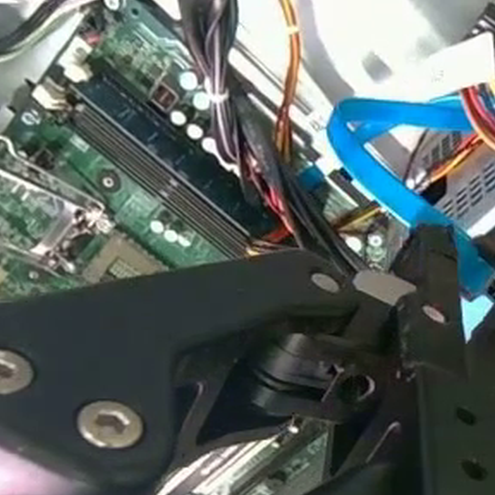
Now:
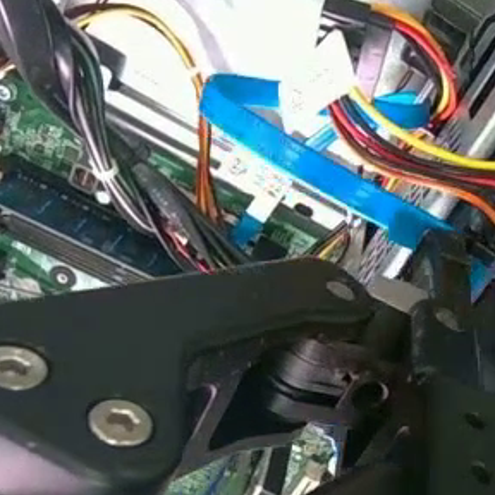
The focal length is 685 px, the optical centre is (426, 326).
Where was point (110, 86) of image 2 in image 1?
hidden
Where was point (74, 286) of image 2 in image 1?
[117, 192]
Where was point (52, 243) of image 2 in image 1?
[113, 147]
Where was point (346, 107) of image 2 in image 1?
[480, 92]
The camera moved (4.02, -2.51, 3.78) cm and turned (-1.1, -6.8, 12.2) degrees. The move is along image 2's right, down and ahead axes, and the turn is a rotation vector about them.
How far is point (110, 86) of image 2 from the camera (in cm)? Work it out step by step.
Match in image 1: hidden, so can't triangulate
Depth by eye ~ 28.0 cm
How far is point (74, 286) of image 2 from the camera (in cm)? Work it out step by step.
Match in image 1: (117, 192)
Lens distortion: small
Without the rotation = (117, 192) rotated by (1.1, 6.8, -12.2) degrees = (188, 242)
Parallax in x = 188 - 74 = 114 px
Pixels from centre = 188 - 426 = -238 px
Depth = (focal length * move right - pixels from centre * move ahead) / parallax = (685 * 4.02 - (-238) * 3.78) / 114 = (2753.7 - (-899.64)) / 114 = 3653.34 / 114 = 32.0 cm
